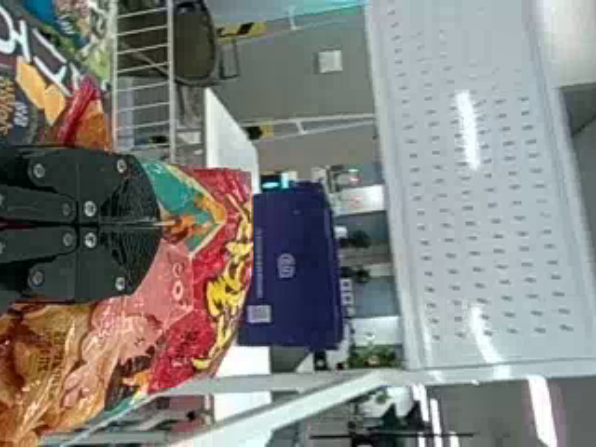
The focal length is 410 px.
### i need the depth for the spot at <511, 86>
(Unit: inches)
17.3 inches

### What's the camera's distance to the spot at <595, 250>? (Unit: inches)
100.0 inches

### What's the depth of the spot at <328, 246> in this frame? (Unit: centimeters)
128.4 centimeters

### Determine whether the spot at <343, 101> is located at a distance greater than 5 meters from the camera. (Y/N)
N

